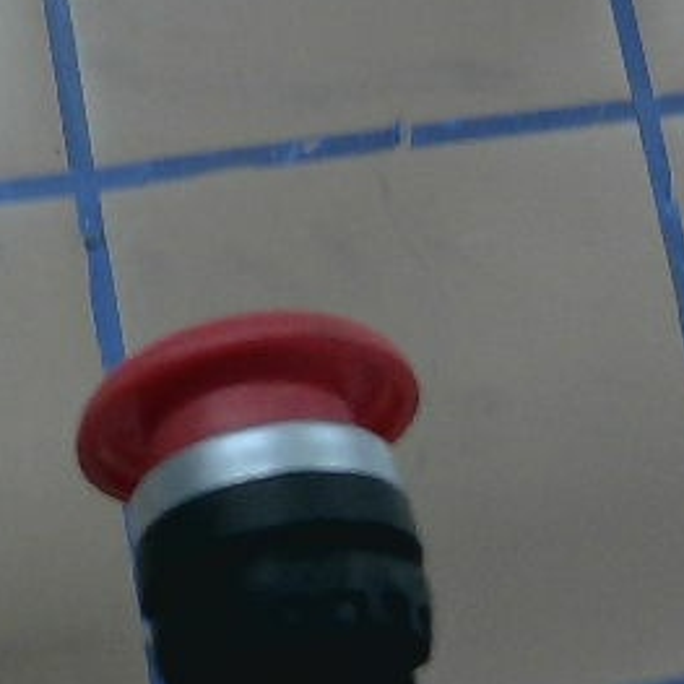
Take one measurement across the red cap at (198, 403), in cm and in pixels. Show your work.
Actual size ≈ 4.0 cm
Endpoints: (80, 430), (403, 358)
Apparent size = sqrt((403 - 80)^2 + (430 - 358)^2) = 331 px
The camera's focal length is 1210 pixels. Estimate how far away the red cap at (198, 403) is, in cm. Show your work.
Depth = focal length * actual size / apparent size = 1210 * 4.0 / 331 = 14.6 cm
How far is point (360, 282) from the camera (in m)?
0.48
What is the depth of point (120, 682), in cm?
44.8
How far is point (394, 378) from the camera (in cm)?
14.7
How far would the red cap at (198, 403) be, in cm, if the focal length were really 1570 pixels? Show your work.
Depth = focal length * actual size / apparent size = 1570 * 4.0 / 331 = 19.0 cm
